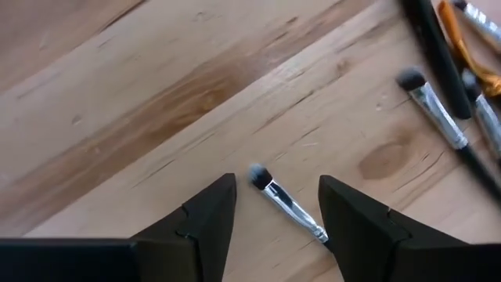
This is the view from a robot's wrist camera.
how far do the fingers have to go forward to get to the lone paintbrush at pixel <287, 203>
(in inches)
0.2 in
